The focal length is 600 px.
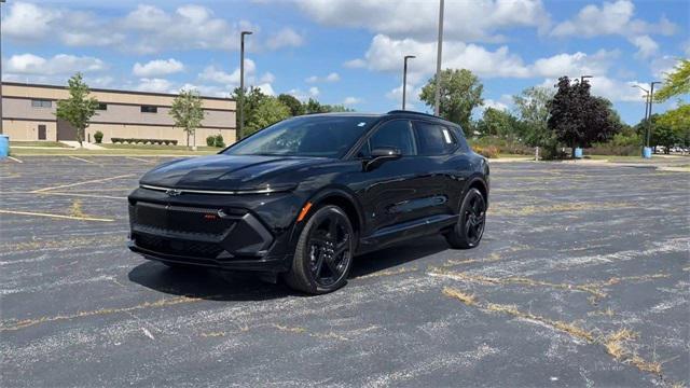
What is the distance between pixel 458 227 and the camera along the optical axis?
24.3 ft

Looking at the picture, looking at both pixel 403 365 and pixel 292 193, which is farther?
pixel 292 193

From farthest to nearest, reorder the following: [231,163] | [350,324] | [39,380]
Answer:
[231,163] → [350,324] → [39,380]

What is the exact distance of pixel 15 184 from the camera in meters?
14.5

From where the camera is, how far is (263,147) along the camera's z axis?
626 cm

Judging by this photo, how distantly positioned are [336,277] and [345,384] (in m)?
1.98

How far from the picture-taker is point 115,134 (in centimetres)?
7012

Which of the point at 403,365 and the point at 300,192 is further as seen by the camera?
the point at 300,192

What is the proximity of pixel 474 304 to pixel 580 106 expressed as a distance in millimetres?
45835

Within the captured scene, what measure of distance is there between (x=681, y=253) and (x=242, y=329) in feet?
20.0

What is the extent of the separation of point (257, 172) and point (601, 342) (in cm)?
290

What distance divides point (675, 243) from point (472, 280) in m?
4.30

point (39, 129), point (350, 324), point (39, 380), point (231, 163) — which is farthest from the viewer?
point (39, 129)

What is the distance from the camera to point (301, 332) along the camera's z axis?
4.33m

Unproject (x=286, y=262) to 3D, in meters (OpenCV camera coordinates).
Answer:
(-0.48, 0.56, 4.94)

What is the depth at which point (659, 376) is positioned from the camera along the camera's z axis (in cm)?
373

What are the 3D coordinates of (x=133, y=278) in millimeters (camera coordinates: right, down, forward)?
(-2012, 804, 5742)

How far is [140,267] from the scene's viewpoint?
6160 mm

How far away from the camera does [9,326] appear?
171 inches

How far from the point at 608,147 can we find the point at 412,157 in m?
67.9

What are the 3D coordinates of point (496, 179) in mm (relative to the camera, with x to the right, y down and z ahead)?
(5352, -514, 21359)

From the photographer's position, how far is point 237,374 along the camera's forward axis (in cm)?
358

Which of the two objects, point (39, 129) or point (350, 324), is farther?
point (39, 129)
